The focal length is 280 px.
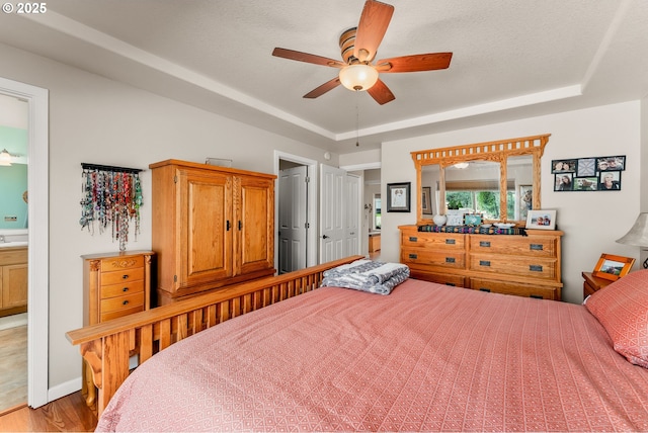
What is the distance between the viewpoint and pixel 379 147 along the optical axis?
461cm

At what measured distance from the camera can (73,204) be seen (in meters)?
2.16

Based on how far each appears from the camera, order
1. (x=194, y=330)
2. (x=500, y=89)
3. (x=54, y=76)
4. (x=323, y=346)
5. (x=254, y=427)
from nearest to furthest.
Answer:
(x=254, y=427) < (x=323, y=346) < (x=194, y=330) < (x=54, y=76) < (x=500, y=89)

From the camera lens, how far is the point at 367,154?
487cm

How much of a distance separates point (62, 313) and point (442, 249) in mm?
3641

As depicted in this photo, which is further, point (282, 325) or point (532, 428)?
point (282, 325)

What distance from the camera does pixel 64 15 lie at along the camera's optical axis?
1.71 m

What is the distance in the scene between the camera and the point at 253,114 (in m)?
3.18

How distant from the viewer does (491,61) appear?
224 centimetres

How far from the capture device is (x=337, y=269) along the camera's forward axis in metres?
2.21

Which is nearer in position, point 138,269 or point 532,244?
point 138,269

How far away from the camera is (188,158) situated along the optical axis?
2904mm

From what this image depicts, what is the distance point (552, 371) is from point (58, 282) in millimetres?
3013

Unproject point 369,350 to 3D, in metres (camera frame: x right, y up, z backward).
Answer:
(0.19, -0.55, -1.14)

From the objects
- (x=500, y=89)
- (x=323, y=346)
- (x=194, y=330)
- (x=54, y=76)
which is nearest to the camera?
(x=323, y=346)

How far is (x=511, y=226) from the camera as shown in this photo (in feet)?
10.5

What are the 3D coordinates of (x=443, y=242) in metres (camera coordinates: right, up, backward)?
(1.44, -0.31, -3.33)

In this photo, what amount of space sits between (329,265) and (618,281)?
6.02ft

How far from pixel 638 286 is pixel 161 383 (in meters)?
2.06

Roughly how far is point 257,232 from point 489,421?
2.52 meters

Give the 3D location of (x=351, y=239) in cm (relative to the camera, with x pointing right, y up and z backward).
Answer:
(52, -42, -516)

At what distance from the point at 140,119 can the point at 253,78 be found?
1103 millimetres
